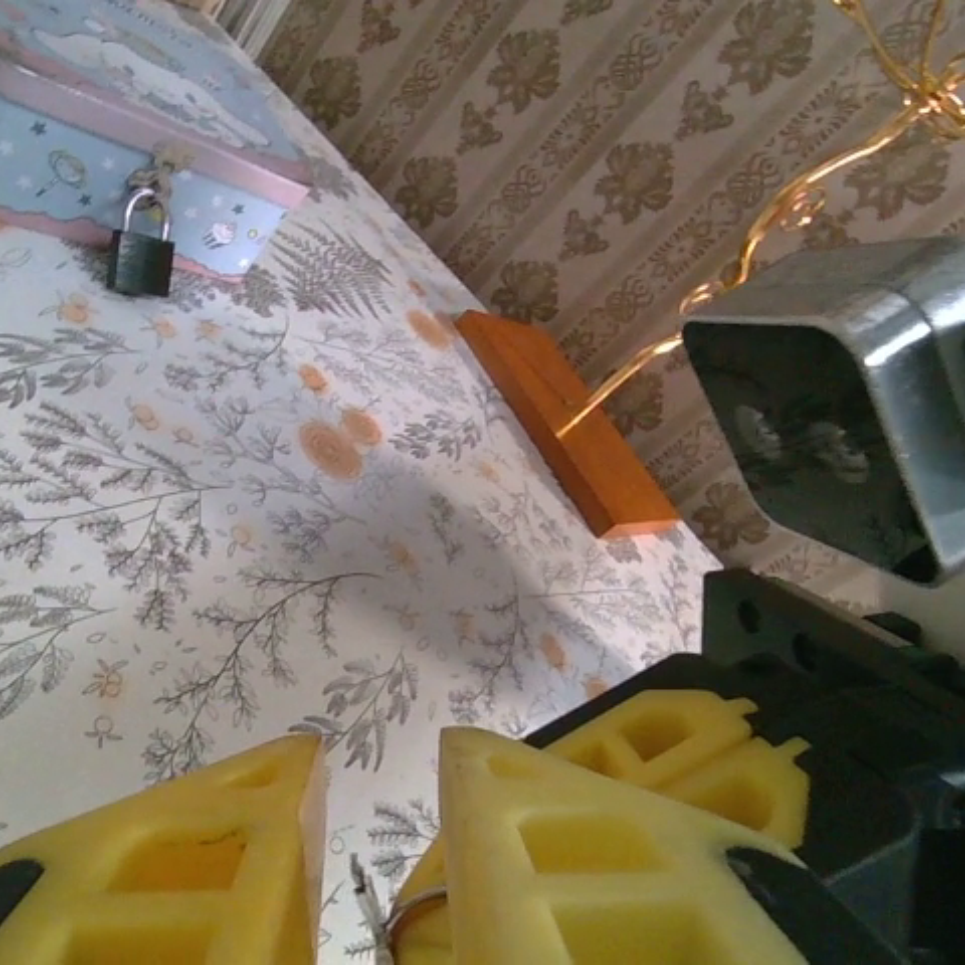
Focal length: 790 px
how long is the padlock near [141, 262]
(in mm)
Estimated 51 mm.

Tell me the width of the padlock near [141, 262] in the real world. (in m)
About 0.031 m across.

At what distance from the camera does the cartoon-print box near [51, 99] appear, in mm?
Around 325 mm.

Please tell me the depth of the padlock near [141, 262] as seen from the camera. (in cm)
Somewhere near 38.2 cm.

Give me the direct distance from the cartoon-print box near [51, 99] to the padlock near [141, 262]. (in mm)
80 mm or so.

